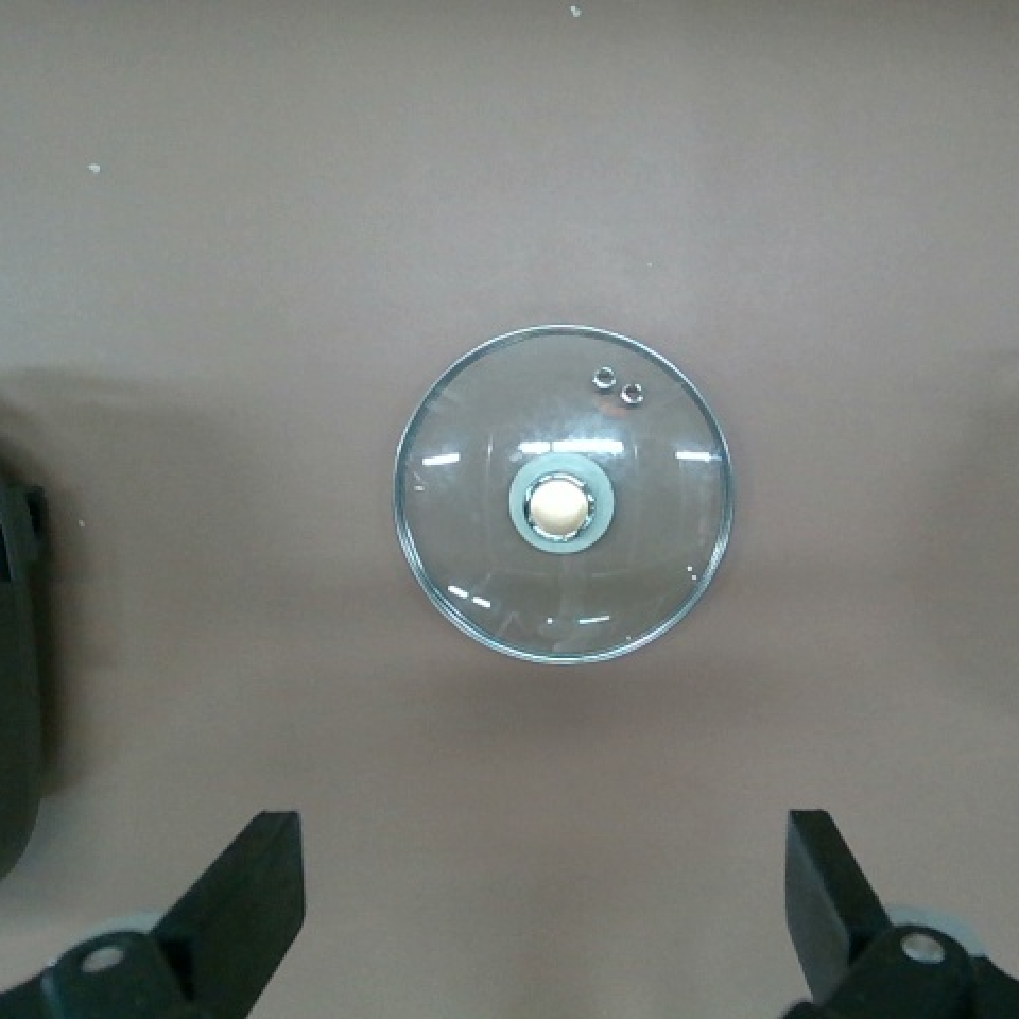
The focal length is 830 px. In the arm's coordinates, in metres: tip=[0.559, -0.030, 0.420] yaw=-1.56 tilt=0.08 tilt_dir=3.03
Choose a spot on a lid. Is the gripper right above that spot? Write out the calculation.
Lid: pixel (565, 482)
Going straight down, the gripper lands at: (589, 513)
Offset right in the picture ≈ -0.016 m
Offset up in the picture ≈ 0.020 m
Picture right, in the arm's axes = (cos(yaw), sin(yaw)) = (cos(-1.56), sin(-1.56)) = (0.011, -1.000)
Picture up, in the arm's axes = (-sin(yaw), cos(yaw)) = (1.000, 0.011)
Move = offset right × picture right + offset up × picture up = -0.016 × (0.011, -1.000) + 0.020 × (1.000, 0.011) = (0.020, 0.016) m
New position = tip + move = (0.559, -0.030) + (0.020, 0.016) = (0.579, -0.014) m
Distance to move = √(0.020² + 0.016²) = 0.026 m
Lined up (within 0.02 m)? 0.026 ≥ 0.02, so no
